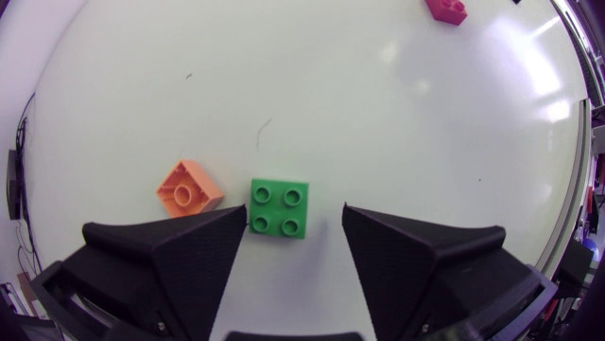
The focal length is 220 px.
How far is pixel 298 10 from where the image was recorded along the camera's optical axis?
145 mm

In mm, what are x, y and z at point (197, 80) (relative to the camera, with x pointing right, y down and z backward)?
(-73, -56, -147)

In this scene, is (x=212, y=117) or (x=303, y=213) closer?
(x=303, y=213)

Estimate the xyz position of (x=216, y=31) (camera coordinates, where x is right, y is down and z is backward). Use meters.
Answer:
(-0.063, -0.101, -0.150)

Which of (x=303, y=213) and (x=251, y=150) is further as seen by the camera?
(x=251, y=150)

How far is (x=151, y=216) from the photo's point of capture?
5.56 inches

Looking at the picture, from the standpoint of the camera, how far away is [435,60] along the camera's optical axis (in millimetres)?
130

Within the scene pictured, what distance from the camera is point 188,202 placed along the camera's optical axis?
0.118 meters

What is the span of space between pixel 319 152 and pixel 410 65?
95 mm

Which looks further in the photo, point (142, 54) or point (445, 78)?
point (142, 54)

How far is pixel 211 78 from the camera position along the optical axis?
14.6 centimetres

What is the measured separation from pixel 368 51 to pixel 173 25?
0.179 meters

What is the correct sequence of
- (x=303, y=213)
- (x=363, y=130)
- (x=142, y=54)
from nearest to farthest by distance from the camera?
(x=303, y=213), (x=363, y=130), (x=142, y=54)

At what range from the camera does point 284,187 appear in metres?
0.114

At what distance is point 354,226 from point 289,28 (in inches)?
5.58

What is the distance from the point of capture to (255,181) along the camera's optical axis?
11.5cm

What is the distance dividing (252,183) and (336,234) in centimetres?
6.2

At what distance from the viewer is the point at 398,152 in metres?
0.128

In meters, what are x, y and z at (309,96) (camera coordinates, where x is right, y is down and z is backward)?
(0.011, -0.038, -0.137)

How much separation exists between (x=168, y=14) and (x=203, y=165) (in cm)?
16.7

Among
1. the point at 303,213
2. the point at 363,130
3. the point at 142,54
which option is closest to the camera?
the point at 303,213

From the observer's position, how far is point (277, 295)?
0.418ft

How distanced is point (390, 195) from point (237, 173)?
0.101 m
